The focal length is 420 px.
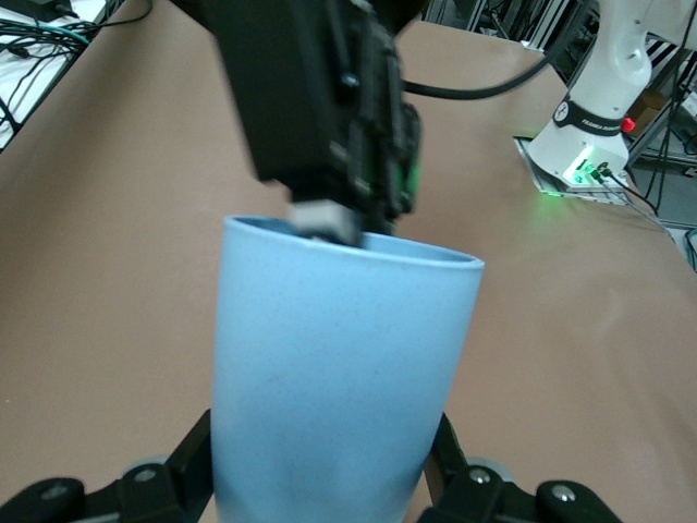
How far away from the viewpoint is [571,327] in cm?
63.0

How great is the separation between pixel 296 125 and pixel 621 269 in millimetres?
776

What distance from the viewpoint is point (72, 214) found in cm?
57.4

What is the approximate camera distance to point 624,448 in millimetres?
521

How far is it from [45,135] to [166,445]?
21.18 inches

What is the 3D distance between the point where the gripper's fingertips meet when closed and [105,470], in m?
0.353

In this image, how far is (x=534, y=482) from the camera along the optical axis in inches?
18.62

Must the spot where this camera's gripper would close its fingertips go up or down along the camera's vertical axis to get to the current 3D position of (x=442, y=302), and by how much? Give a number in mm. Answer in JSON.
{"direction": "up", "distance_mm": 53}

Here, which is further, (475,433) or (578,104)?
(578,104)

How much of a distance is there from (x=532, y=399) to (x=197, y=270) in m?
0.466

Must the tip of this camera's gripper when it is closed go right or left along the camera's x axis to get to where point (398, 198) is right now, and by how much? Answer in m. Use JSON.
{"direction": "right", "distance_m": 0.030}

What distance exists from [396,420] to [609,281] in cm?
73.1

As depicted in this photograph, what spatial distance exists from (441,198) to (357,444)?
689 millimetres

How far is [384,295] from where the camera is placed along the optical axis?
0.341 feet

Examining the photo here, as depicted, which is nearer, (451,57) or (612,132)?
(612,132)

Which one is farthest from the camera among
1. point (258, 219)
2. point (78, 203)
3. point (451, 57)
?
point (451, 57)

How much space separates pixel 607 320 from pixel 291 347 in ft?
2.258

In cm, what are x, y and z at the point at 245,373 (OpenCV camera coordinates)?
(-2.8, 2.8, 11.2)

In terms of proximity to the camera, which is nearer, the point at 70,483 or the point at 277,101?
the point at 70,483

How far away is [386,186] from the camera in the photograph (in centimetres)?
17.3

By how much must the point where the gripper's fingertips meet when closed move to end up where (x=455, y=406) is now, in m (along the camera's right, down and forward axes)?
(0.137, 0.109, 0.349)

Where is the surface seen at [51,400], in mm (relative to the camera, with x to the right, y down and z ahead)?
(-307, 137, 427)

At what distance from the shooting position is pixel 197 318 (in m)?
0.515

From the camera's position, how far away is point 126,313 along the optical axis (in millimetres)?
501

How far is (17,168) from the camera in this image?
1.981ft

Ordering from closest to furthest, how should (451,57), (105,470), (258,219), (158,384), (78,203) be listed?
(258,219), (105,470), (158,384), (78,203), (451,57)

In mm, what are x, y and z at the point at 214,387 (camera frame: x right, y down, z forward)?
(-41, 36, 126)
